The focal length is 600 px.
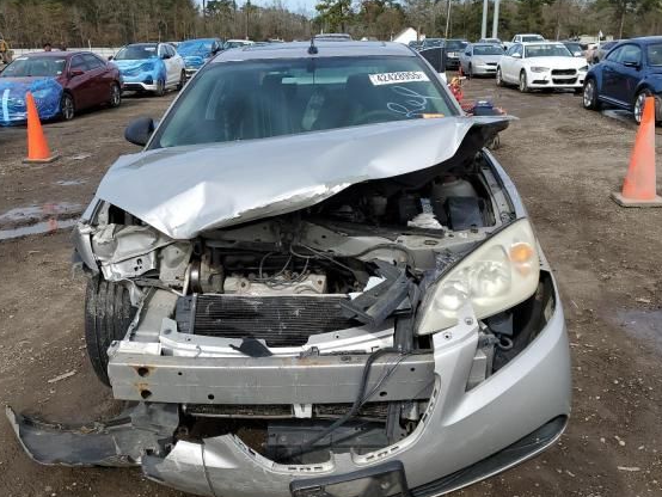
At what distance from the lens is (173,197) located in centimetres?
231

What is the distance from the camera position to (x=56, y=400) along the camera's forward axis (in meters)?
3.09

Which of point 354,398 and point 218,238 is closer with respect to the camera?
point 354,398

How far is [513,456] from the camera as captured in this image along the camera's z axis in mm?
2053

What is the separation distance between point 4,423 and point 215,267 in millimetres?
1402

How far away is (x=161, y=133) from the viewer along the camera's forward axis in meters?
3.38

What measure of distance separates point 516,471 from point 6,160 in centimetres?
933

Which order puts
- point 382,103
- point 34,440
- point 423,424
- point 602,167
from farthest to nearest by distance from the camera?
point 602,167, point 382,103, point 34,440, point 423,424

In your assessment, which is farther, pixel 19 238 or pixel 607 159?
pixel 607 159

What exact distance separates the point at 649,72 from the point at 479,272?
10.2 metres

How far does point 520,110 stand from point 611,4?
183 feet

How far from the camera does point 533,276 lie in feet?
7.19

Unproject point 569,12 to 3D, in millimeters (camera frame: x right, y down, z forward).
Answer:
(22447, -22226, 56074)

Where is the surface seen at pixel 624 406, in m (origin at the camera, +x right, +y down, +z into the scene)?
(1.43, 0.77, 2.93)

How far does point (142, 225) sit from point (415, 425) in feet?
4.82

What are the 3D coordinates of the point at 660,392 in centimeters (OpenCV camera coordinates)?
(167, 73, 304)

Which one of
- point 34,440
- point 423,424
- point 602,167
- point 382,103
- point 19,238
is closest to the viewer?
point 423,424

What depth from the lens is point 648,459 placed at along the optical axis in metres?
2.57

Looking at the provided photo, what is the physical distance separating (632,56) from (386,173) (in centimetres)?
1085

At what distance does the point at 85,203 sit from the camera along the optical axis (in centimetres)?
686

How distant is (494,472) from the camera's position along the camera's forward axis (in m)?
2.03

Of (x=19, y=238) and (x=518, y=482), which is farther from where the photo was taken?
(x=19, y=238)

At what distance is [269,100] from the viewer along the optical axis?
3.47m
